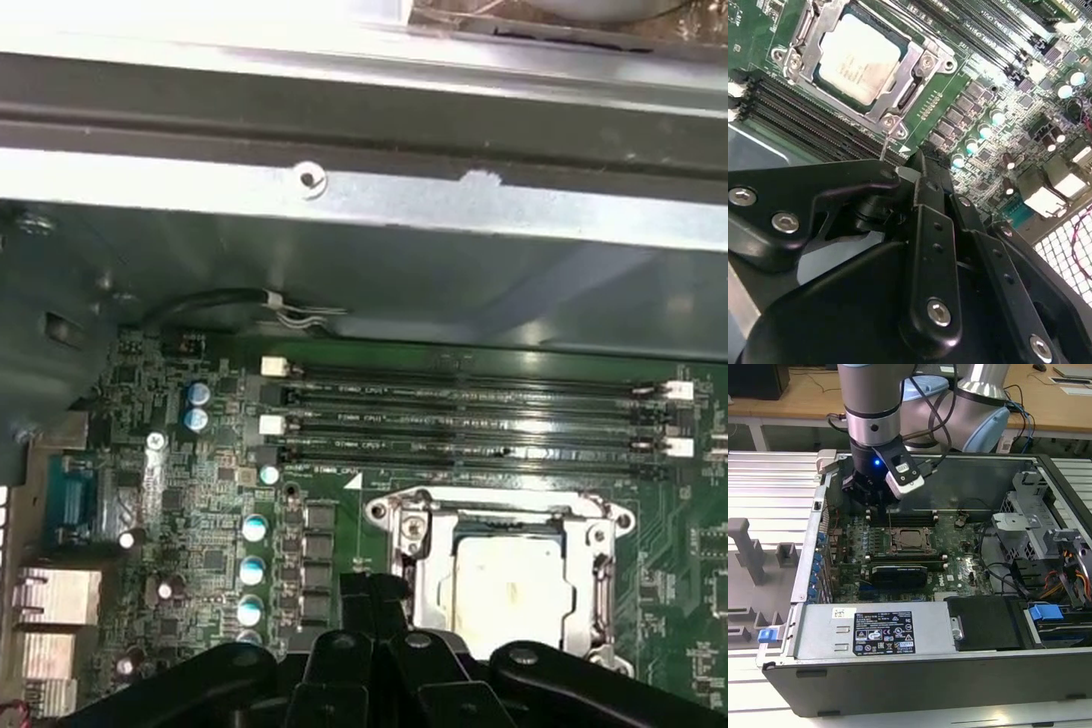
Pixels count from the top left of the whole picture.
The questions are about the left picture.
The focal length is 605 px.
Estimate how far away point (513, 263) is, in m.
0.130
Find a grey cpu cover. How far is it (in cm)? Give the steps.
Pixel: (595, 584)
Edge pixels: (393, 570), (614, 578)
Size in pixels = sqrt((614 - 393)^2 + (578 - 570)^2) = 221 px
Real size ≈ 8.1 cm
Depth = focal length * real size / size in pixels = 605 * 8.1 / 221 = 22.2 cm
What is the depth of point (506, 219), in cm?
7.9
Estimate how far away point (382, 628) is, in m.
0.123
